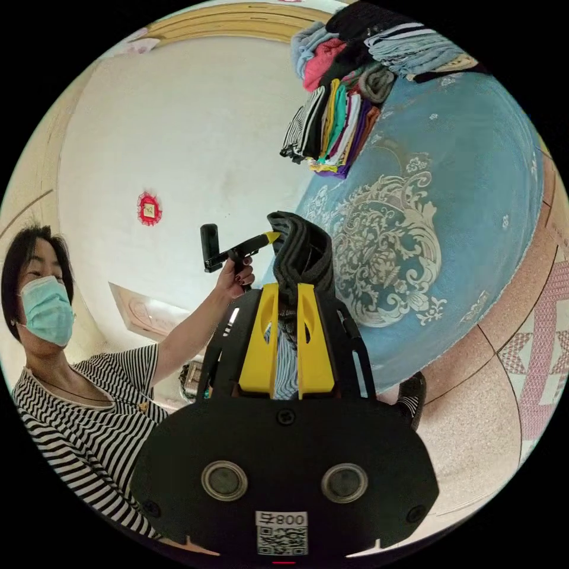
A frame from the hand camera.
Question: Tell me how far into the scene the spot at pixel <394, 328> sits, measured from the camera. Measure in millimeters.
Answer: 304 mm.

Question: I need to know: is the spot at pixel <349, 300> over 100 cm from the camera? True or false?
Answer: False.

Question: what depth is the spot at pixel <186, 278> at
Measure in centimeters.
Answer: 160.2 cm.

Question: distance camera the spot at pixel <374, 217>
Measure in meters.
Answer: 0.382 m.

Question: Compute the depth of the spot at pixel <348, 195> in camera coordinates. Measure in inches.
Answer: 21.2 in.

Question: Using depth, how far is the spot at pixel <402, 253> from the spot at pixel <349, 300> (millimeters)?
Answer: 178 mm.

